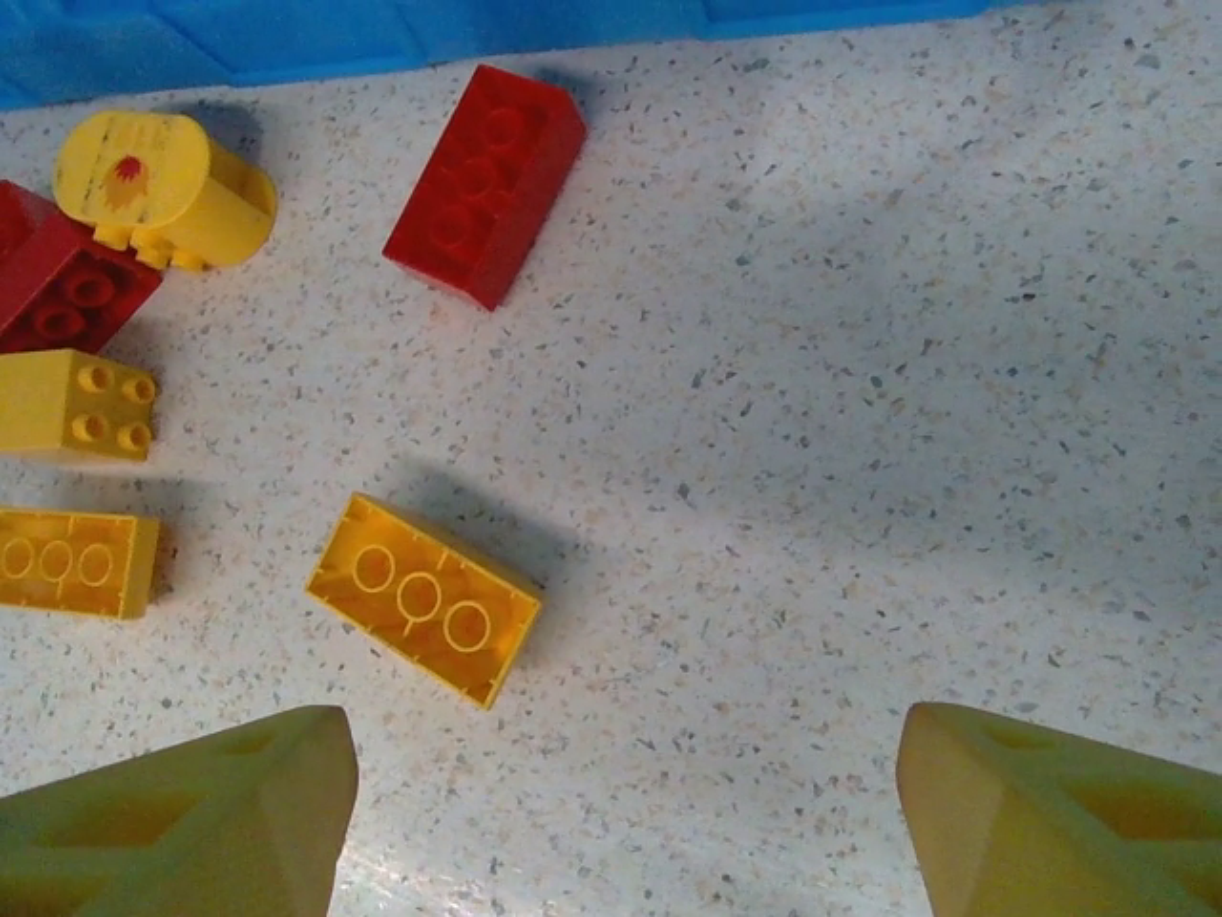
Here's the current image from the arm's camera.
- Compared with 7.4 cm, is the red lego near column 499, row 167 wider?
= no
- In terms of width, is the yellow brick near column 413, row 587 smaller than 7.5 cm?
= yes
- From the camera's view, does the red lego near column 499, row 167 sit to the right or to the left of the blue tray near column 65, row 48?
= right
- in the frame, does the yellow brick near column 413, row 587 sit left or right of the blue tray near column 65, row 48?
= right
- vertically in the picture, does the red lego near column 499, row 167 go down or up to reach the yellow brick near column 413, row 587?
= down
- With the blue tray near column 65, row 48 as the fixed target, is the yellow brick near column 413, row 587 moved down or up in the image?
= up
